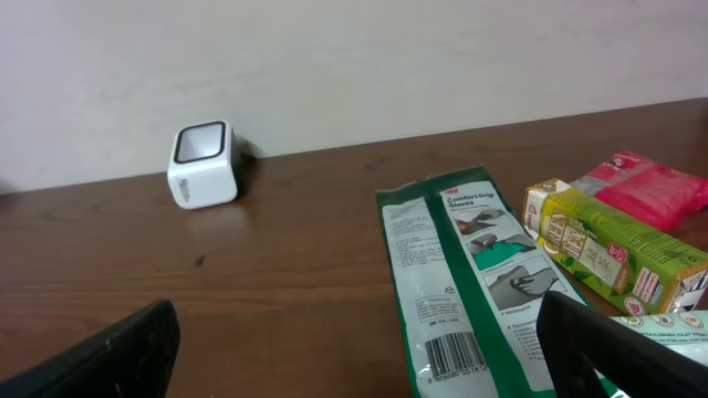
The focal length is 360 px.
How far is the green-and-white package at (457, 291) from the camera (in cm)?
27.9
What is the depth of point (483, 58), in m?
0.548
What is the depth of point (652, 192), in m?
0.333
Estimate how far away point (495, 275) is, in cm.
29.9
